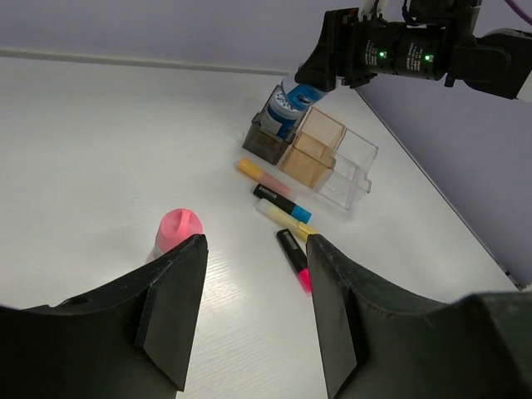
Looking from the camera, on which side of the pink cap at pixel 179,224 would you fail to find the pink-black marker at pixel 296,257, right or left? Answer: left
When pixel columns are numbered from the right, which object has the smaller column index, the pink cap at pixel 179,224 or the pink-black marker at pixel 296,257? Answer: the pink-black marker
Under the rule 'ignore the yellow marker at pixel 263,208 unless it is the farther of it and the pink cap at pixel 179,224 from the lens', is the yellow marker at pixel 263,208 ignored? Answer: no
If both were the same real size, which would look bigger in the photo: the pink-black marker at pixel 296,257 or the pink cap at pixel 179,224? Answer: the pink cap
